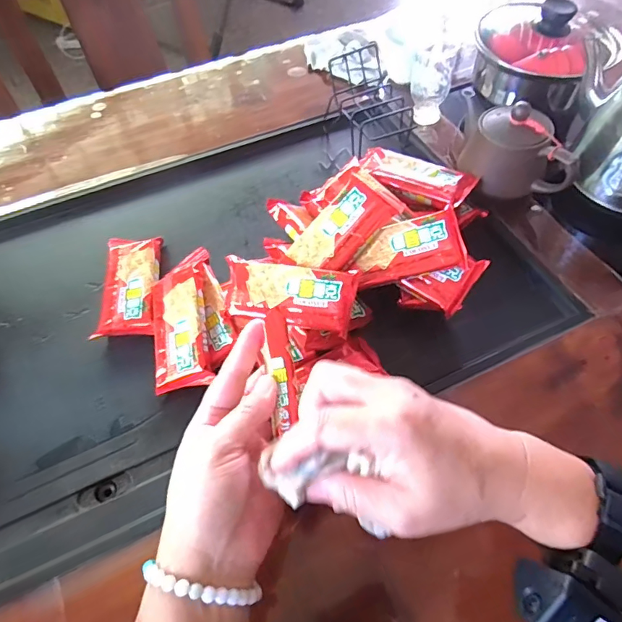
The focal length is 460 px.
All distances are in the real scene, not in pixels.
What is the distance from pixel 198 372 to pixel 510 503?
0.251 meters

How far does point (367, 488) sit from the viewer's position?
25.1 cm

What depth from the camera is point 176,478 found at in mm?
268

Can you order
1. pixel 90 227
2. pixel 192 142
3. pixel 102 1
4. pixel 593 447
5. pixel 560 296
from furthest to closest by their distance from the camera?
pixel 102 1 → pixel 192 142 → pixel 90 227 → pixel 560 296 → pixel 593 447

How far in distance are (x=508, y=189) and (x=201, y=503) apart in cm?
41.7

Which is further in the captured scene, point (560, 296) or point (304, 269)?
point (560, 296)

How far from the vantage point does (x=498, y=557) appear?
35.1cm

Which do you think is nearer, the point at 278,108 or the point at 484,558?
the point at 484,558

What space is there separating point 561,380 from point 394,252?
0.176m

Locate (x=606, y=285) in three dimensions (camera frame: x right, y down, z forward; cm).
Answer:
(28.5, -2.5, 44.0)

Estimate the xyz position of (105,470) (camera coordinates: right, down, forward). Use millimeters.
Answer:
(-168, 130, 374)

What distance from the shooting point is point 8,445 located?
0.384 meters

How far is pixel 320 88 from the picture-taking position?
2.091 feet

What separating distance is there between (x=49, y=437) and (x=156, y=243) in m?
0.211

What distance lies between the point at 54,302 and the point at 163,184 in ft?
0.613

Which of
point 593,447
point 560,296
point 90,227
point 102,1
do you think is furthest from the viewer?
point 102,1

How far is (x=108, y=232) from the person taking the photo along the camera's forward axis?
51.1cm

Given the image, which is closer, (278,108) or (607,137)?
(607,137)

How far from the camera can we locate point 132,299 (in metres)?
0.438

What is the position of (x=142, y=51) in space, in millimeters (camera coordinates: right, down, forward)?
(-399, -616, 1084)

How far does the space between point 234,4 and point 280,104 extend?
2250mm

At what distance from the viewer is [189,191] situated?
544mm

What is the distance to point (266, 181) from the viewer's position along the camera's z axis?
554mm
